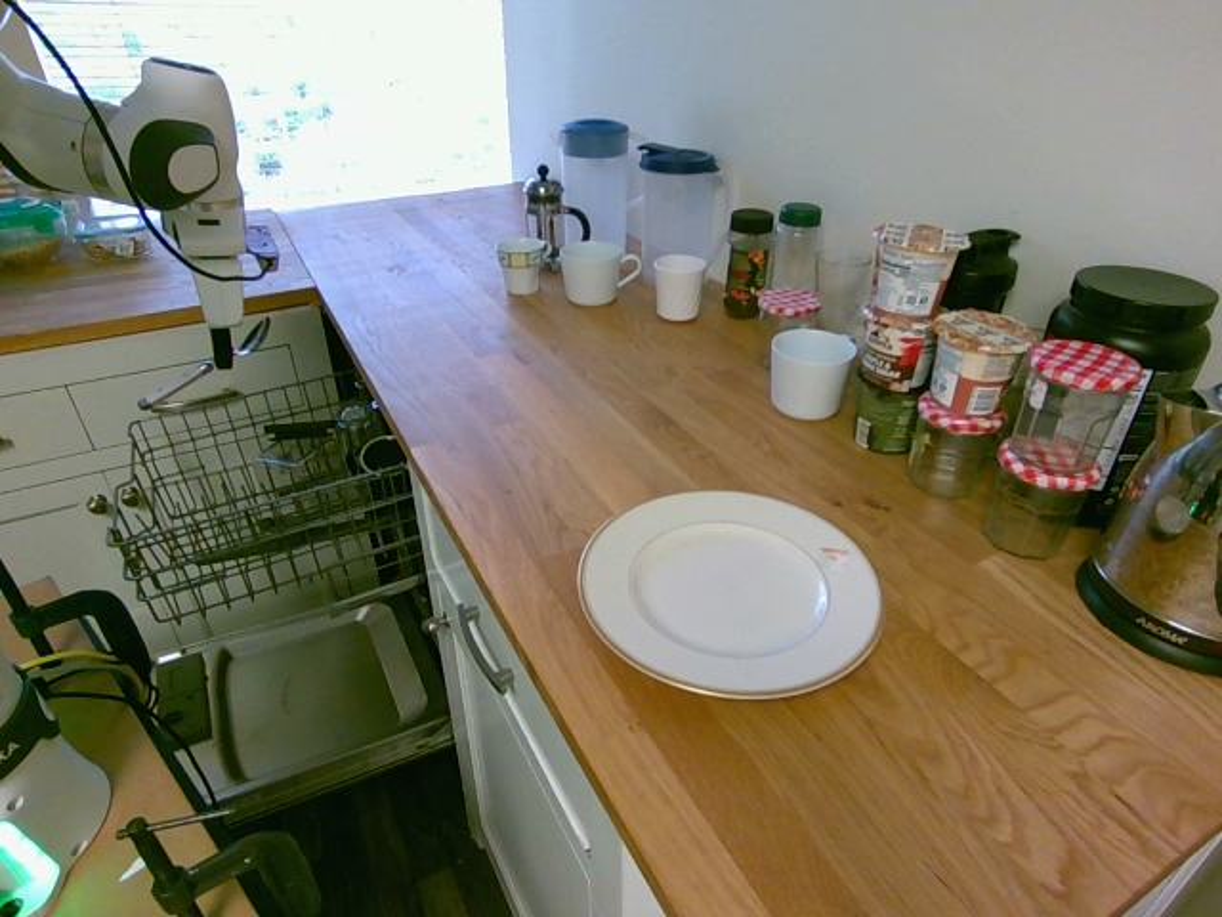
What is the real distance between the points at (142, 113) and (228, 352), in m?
0.31
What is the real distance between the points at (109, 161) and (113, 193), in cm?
3.6
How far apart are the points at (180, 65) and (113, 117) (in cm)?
9.6
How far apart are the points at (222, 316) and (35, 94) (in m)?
0.25
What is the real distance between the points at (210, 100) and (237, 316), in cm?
22.1
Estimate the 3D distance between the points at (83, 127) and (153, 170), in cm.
6.9
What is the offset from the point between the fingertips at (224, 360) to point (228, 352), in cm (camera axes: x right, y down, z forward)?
1.3, -0.8, -1.5
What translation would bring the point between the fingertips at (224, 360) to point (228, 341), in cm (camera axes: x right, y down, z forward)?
1.9, -2.1, -2.6
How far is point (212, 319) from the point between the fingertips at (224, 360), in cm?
14.5
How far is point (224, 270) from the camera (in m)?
0.80
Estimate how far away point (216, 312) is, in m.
0.81
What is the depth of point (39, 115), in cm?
68.3
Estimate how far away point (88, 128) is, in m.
0.68
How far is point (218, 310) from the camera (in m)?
0.81
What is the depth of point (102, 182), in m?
0.70
